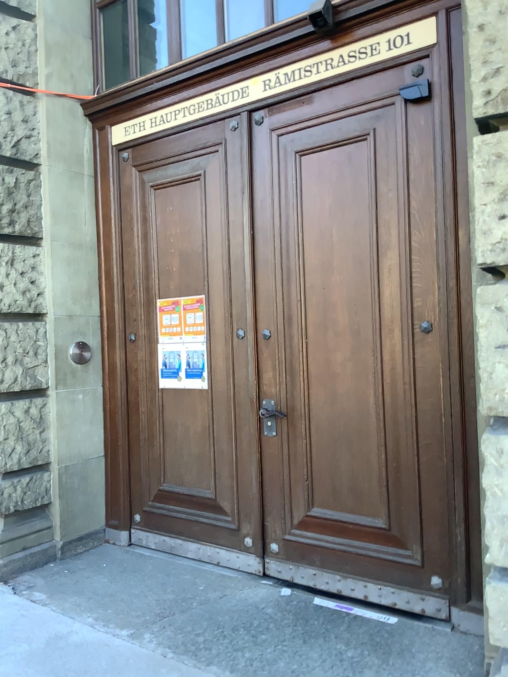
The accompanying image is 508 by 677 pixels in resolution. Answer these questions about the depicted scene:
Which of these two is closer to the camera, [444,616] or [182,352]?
[444,616]

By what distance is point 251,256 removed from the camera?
3.37m

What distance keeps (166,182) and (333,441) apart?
2.01 metres

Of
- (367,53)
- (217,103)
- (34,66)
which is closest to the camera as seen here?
(367,53)

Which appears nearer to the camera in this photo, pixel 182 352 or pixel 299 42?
pixel 299 42

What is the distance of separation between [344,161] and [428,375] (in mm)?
1223

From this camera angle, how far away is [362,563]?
2.99m

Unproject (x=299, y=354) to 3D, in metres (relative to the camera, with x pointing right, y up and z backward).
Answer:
(0.26, -0.13, -3.18)

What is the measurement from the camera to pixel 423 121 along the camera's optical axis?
278cm

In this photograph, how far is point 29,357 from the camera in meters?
3.69

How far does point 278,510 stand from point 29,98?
309 cm

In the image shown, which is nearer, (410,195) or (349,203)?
(410,195)

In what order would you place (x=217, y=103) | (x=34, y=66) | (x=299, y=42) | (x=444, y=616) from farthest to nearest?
(x=34, y=66) → (x=217, y=103) → (x=299, y=42) → (x=444, y=616)

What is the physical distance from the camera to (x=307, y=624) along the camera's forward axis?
281cm

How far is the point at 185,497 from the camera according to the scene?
12.0 ft

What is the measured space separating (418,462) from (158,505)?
1.82 m

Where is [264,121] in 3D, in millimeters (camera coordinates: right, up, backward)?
(69, 1234, -3301)

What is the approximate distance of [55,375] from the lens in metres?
3.76

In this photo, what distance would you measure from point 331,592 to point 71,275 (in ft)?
8.57

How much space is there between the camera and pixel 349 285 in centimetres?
302

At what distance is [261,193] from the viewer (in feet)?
10.9

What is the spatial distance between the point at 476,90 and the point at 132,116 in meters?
2.62

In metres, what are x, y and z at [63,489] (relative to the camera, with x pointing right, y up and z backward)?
(-1.29, -1.08, -3.82)
